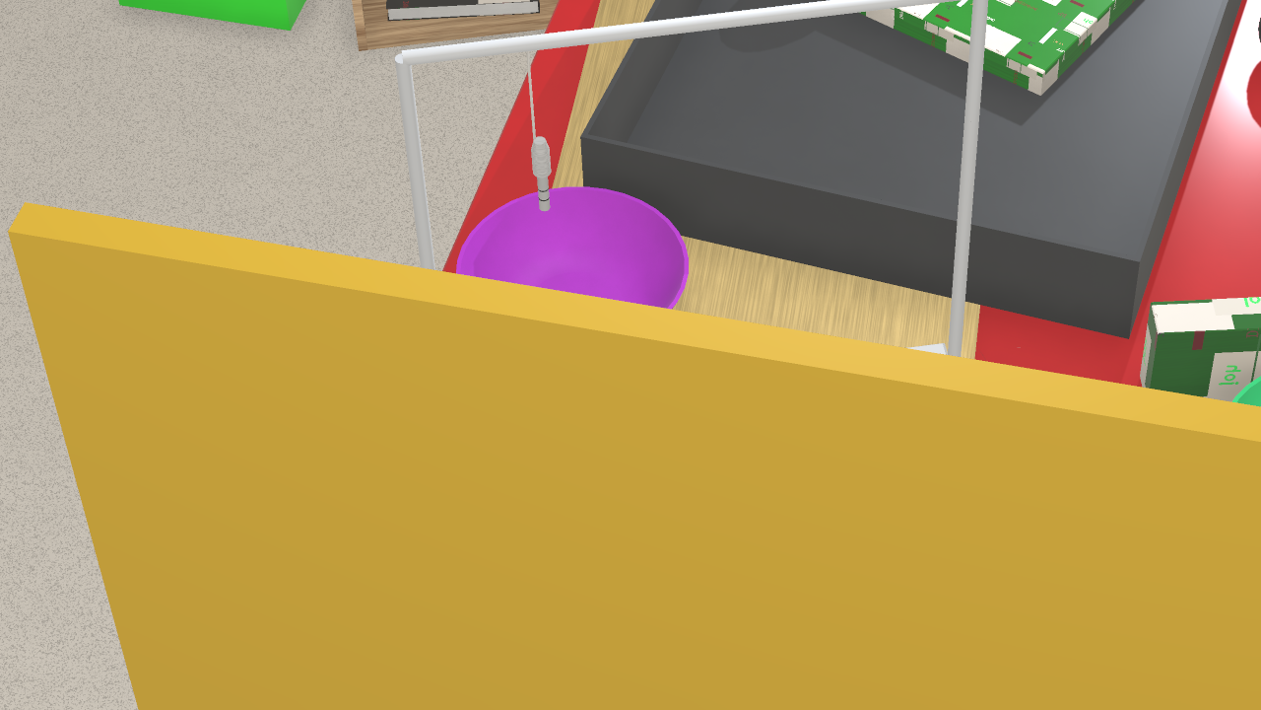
Operator: Check whether the distance from the camera to pixel x=389, y=495 exceeds 1.8 ft. (yes/no)
Robot: Yes
Operator: Is the plug at x=542, y=170 at a shallower depth than pixel x=603, y=311? (yes/no)
Robot: No
Operator: In this picture, how far from the camera is pixel x=1144, y=275 (feet)? A rough figure will do.
Robot: 6 ft
Operator: What's the distance from my viewpoint to pixel x=881, y=86 (feet)? A rough figure will do.
Robot: 7 ft
Operator: Which one is deeper in the image, pixel x=334, y=198 or pixel x=1077, y=167?
Robot: Pixel x=334, y=198
Operator: At what distance from the camera does pixel x=1233, y=324 appear (feet)? A rough figure will do.
Robot: 6 ft
